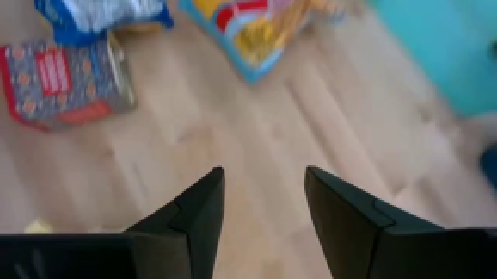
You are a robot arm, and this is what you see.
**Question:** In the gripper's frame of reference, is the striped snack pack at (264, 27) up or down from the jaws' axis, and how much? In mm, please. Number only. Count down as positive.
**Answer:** -68

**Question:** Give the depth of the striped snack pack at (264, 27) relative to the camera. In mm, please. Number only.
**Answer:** 222

